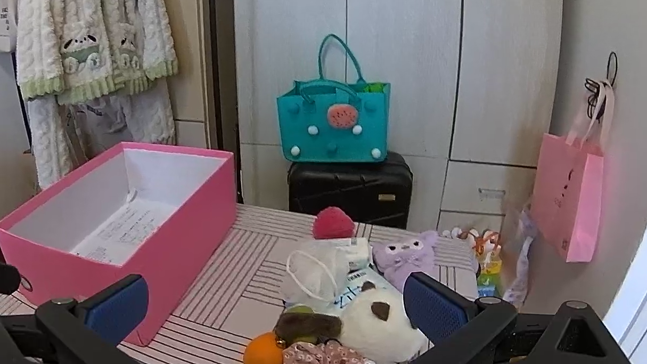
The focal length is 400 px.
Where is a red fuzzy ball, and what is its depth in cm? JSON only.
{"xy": [332, 223], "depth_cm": 54.7}
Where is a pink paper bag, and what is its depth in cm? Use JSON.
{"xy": [568, 182], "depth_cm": 80.4}
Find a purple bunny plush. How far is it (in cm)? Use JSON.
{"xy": [400, 259], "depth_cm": 45.9}
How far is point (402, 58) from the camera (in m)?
1.106
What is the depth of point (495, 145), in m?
1.141
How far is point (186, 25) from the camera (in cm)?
131.4
